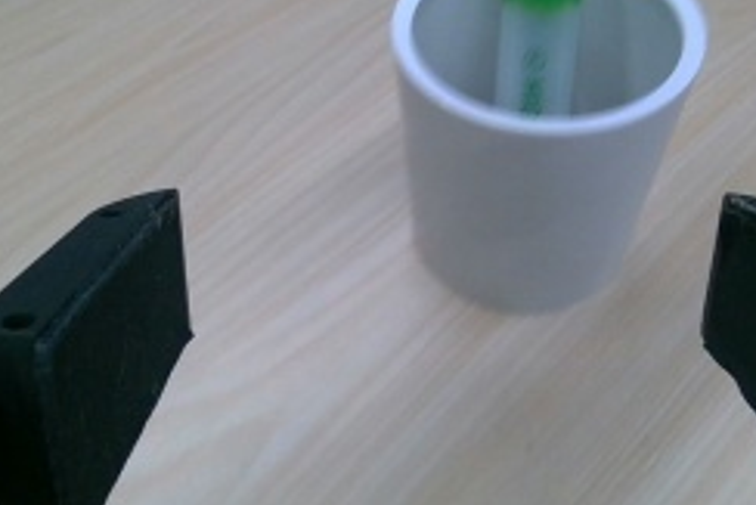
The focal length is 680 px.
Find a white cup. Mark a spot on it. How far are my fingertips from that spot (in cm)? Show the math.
Where the fingertips would meet: at (444, 240), depth ~ 11.4 cm
White cup: at (531, 187), depth ~ 18.2 cm
Forward = object depth - fingertip depth = 18.2 - 11.4 = 6.8 cm
Right of the fingertips ~ 2.9 cm
Down from the fingertips ~ -1.0 cm
Straight-line distance = sqrt(forward**2 + right**2 + down**2) = sqrt(6.8**2 + 2.9**2 + (-1.0)**2) = 7.5 cm
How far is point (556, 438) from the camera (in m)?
0.210
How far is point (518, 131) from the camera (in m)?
0.165
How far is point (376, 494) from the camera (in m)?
0.204
